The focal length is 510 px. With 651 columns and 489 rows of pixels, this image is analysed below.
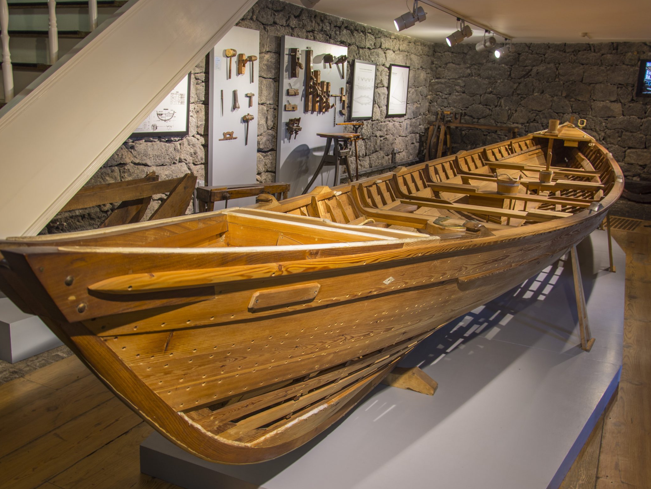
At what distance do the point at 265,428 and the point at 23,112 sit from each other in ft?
5.44

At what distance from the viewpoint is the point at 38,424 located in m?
2.71

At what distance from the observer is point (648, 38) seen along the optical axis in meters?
9.97

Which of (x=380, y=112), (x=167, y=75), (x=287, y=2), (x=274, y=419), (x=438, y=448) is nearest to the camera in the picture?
(x=274, y=419)

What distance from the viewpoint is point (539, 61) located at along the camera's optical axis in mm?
11611

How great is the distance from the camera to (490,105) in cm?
1238

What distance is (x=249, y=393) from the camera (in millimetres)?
1853

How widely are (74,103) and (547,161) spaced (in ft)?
22.1

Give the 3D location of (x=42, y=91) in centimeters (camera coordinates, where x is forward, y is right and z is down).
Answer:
(226, -123, -66)

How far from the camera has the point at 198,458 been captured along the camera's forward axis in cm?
228

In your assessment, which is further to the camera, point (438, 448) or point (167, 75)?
point (167, 75)

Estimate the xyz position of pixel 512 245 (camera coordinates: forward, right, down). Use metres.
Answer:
(2.63, 0.96, 0.01)

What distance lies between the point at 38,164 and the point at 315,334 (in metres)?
1.46

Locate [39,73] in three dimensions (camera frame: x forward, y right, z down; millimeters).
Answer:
(2554, -1397, -833)

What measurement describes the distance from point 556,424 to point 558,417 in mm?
79

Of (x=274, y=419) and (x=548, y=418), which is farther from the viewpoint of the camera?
(x=548, y=418)

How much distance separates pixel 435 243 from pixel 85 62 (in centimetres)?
180

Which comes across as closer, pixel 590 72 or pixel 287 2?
pixel 287 2

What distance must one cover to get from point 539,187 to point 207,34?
3315 mm

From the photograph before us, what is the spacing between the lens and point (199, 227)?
2133mm

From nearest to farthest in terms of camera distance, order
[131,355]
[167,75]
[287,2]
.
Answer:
[131,355] < [167,75] < [287,2]

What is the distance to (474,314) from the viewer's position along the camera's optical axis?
402cm

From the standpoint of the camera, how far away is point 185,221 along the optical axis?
6.76ft
